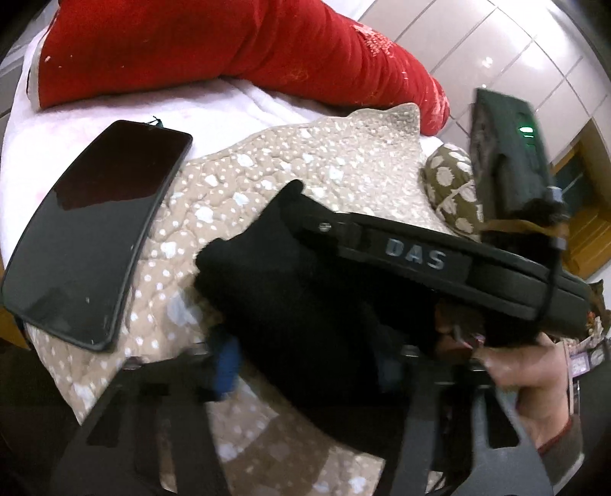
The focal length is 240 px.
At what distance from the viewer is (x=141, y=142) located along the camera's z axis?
0.399 feet

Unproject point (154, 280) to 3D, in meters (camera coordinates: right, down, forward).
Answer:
(-0.068, 0.014, 0.093)

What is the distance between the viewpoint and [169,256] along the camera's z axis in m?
0.103

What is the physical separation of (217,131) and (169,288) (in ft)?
0.506

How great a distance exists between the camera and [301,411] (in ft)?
0.319

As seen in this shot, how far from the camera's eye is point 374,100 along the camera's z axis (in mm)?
372

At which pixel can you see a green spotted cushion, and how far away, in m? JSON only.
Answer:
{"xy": [451, 183], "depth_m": 0.330}

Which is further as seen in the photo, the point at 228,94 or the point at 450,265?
the point at 228,94

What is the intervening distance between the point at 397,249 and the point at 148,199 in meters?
0.120

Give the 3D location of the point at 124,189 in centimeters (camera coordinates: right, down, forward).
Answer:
(-9.8, -3.3, 9.9)

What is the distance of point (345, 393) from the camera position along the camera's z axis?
0.297 feet

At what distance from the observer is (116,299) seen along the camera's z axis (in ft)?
0.236

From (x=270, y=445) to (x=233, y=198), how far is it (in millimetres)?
145

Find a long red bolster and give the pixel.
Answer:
(229, 50)

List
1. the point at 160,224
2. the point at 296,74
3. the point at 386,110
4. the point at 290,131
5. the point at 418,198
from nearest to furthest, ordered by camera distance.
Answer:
the point at 160,224, the point at 290,131, the point at 296,74, the point at 418,198, the point at 386,110

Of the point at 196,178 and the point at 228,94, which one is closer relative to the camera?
the point at 196,178

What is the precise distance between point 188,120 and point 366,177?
8.20 inches

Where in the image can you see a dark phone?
(96, 229)

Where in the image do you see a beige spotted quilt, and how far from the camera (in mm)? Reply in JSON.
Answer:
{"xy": [306, 153], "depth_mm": 220}

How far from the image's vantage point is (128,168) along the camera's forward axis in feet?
0.351

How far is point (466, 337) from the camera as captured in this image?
0.084 m
